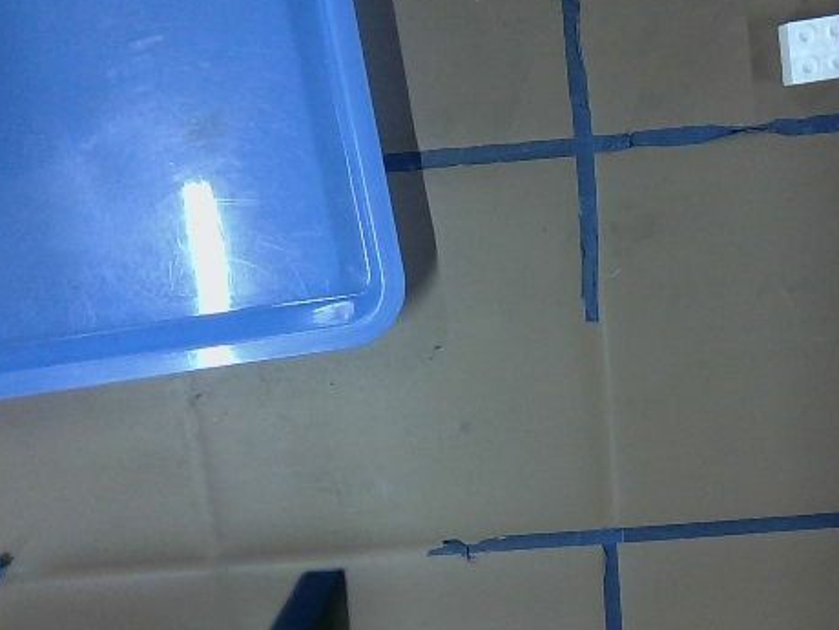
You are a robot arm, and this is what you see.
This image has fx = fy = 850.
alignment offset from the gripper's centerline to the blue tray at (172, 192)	8.7 in to the left / 2.8 in up
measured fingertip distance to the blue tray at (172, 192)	15.9 in
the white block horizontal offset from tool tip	5.2 in to the right
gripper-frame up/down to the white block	5.8 in up
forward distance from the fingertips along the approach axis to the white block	11.7 in
